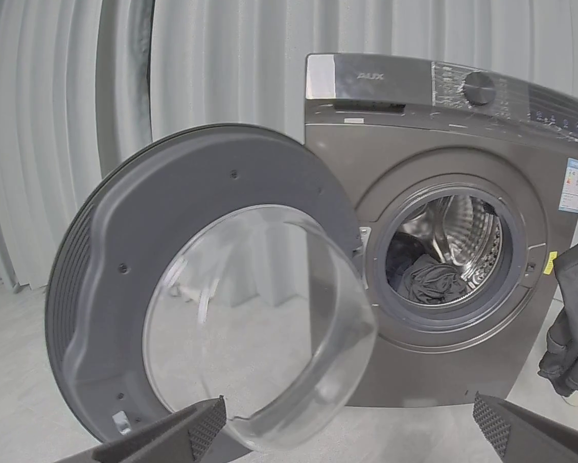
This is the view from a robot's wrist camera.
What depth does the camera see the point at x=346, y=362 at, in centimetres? About 34.9 cm from the camera.
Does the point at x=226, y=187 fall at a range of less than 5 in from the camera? no
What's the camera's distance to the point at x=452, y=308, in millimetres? I'd say 541 mm.
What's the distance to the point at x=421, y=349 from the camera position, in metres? The depth is 0.528 m.
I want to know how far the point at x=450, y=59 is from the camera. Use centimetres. 81.0 cm, roughly.
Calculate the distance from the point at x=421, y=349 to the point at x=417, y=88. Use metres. Roughly 0.548 m in a straight line.
